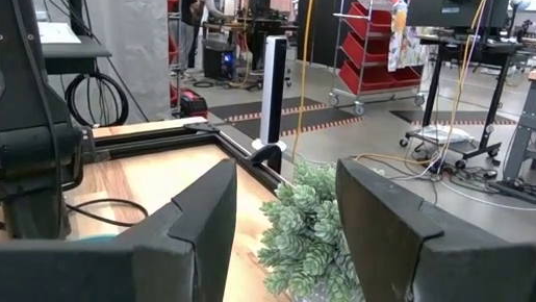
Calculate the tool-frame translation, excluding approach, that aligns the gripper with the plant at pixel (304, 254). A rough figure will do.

0.03 meters right and 0.14 meters down

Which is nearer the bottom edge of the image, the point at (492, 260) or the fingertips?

the point at (492, 260)

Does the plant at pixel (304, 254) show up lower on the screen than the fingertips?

yes

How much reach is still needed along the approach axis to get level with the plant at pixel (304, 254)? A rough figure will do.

0.11 meters

